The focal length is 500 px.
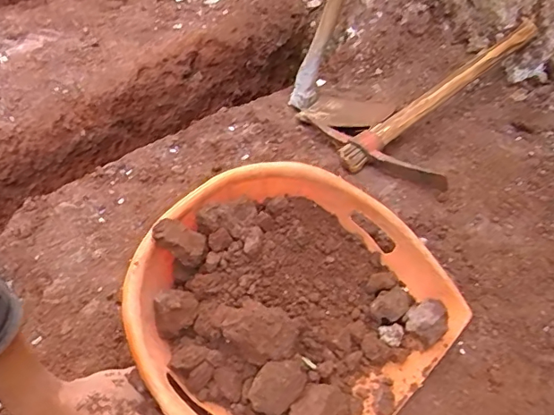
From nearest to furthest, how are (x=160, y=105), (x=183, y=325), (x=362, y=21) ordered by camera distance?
1. (x=183, y=325)
2. (x=160, y=105)
3. (x=362, y=21)

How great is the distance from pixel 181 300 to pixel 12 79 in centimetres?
107.5

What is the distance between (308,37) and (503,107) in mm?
833

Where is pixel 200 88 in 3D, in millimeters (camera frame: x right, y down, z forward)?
(-244, -380, 1600)

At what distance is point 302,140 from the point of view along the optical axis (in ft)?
4.010

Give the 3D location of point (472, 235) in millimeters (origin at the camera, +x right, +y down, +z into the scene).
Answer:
(355, 51, 910)

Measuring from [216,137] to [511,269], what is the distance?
736 mm

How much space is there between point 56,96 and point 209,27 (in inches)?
21.49

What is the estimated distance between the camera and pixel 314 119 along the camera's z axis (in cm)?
127.0

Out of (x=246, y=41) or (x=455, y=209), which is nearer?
(x=455, y=209)

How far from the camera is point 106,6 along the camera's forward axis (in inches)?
74.28

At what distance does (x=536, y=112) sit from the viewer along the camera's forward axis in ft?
4.016

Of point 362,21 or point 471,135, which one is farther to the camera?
point 362,21

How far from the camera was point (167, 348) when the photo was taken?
69.1 centimetres

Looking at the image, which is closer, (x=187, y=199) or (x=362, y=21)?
(x=187, y=199)

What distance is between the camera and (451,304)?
74.0cm

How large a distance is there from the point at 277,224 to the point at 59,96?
902 mm

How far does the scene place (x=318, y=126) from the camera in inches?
48.69

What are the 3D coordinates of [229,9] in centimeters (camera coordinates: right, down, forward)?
(-16.8, -70.0, 176.5)

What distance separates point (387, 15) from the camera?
1.660 m

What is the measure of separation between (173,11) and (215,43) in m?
0.325

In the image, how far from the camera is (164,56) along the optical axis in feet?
4.904

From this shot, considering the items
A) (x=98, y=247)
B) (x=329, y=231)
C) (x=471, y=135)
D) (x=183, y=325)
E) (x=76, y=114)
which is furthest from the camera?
(x=76, y=114)
